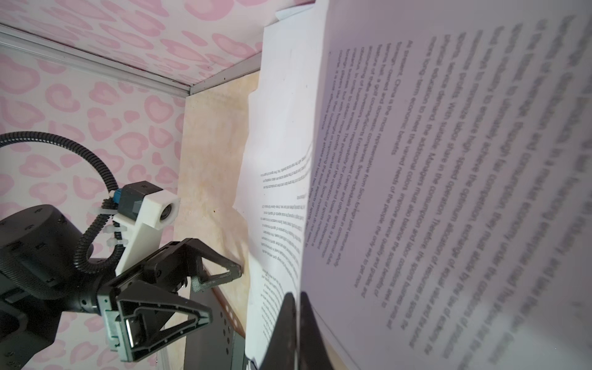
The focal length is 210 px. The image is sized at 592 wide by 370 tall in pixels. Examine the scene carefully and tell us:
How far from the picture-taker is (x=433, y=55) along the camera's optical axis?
0.106 metres

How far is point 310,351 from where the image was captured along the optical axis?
0.062 metres

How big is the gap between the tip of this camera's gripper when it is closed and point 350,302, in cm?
6.3

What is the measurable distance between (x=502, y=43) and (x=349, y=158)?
0.084 m

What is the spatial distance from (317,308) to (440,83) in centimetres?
15.9

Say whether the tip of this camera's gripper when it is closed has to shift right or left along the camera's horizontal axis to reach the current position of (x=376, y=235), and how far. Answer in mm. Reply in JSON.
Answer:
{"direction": "right", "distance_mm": 51}

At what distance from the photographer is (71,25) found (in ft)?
1.137

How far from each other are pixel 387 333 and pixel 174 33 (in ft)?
1.330

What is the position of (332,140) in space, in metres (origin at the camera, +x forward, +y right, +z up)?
(0.156, 0.029, 0.032)

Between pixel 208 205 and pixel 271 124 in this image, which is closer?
pixel 271 124

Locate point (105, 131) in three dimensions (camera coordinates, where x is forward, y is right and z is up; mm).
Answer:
(550, -503, 134)

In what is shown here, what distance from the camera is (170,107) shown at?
2.047ft

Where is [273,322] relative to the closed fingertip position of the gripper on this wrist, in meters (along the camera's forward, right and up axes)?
(0.109, -0.020, -0.075)

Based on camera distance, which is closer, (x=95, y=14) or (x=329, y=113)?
(x=329, y=113)

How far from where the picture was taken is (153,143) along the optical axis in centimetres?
61.8

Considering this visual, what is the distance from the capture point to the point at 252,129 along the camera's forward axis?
255mm

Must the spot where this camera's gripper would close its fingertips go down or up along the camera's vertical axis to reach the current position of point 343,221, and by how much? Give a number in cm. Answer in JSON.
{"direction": "up", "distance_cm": 2.7}

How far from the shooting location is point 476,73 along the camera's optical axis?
0.303ft

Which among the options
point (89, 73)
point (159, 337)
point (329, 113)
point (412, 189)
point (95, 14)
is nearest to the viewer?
point (412, 189)

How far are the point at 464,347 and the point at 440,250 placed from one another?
3.9 cm

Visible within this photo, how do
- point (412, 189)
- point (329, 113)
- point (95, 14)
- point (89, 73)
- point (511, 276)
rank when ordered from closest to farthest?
point (511, 276)
point (412, 189)
point (329, 113)
point (95, 14)
point (89, 73)

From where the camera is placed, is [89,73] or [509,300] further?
[89,73]

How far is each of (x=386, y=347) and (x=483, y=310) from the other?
0.185 ft

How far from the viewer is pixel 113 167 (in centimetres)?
57.7

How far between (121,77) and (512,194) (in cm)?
73.5

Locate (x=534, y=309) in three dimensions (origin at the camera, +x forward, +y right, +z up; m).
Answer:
(0.077, 0.090, -0.043)

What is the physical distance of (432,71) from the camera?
106mm
